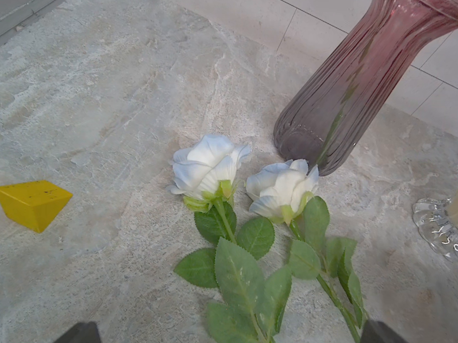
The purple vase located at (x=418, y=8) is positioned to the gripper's right.
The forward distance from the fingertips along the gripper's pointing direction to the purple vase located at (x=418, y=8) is eight inches.
